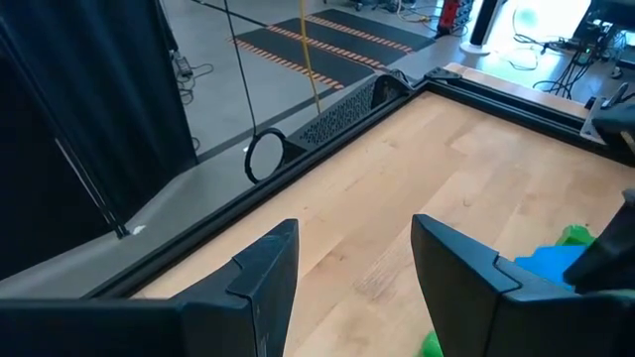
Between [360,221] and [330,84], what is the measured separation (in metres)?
2.323

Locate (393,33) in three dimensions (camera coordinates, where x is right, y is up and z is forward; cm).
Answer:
(80.6, 163.8, 352.1)

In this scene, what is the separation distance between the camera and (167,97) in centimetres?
141.4

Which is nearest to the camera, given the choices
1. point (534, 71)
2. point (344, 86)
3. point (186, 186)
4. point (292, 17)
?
point (186, 186)

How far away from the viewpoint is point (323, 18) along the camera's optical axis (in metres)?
3.850

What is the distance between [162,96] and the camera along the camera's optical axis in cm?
138.8

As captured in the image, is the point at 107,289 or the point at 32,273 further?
the point at 32,273

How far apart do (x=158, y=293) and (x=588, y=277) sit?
378mm

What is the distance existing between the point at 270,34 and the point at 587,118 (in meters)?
3.324

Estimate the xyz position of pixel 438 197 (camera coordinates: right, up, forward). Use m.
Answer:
(0.164, -0.022, 0.446)

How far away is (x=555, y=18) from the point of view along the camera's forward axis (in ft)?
10.930

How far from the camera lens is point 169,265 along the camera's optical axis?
1.145 ft

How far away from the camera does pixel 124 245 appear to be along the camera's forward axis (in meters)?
1.342

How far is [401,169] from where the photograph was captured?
48.9 centimetres

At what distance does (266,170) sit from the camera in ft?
5.008

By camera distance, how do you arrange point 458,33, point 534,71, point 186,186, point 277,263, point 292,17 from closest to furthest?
point 277,263
point 186,186
point 534,71
point 458,33
point 292,17

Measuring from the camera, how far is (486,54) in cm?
314.4

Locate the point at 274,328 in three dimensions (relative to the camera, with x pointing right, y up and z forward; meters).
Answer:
(-0.011, -0.035, 0.076)

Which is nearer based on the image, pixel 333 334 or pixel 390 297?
pixel 333 334

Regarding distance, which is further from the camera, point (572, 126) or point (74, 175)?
point (74, 175)

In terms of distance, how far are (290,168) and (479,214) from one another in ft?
0.864

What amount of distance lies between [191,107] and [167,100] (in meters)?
0.883

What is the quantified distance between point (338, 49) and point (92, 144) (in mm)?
2516
